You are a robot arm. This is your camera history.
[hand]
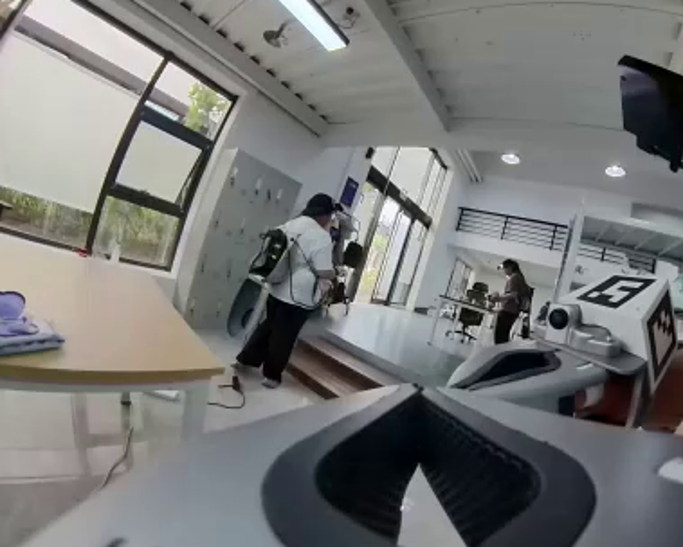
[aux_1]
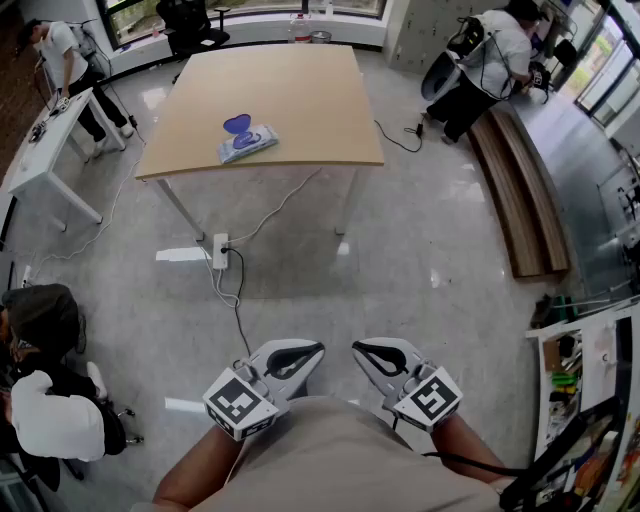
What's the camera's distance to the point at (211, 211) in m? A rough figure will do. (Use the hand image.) Estimated at 2.8 meters.
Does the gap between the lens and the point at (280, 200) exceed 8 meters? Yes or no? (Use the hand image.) no
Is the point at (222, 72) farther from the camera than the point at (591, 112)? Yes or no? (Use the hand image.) yes
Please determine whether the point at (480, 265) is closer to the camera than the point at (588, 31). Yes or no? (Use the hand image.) no
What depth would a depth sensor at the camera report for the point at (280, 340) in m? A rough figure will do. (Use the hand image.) About 2.1 meters.
